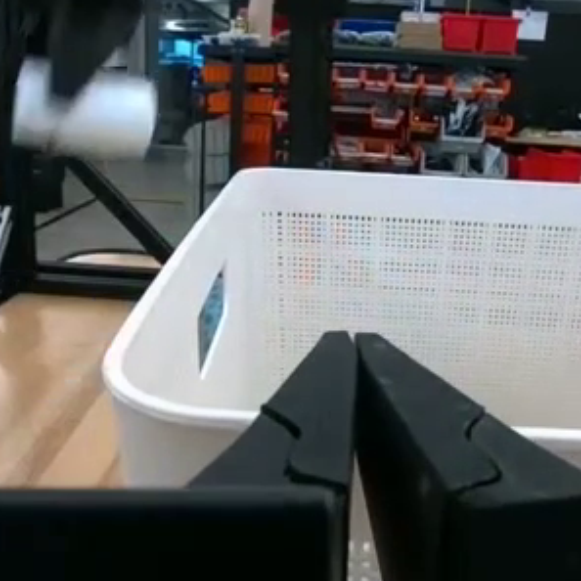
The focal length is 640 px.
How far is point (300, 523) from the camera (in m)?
0.034
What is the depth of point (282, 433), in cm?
6.9
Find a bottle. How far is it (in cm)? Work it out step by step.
Pixel: (92, 116)
Edge pixels: (15, 100), (155, 125)
Apparent size = sqrt((155 - 15)^2 + (125 - 100)^2) = 142 px
Actual size ≈ 7.4 cm
Distance from the camera = focal length * actual size / apparent size = 640 * 7.4 / 142 = 33.4 cm
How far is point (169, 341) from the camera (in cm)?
18.4
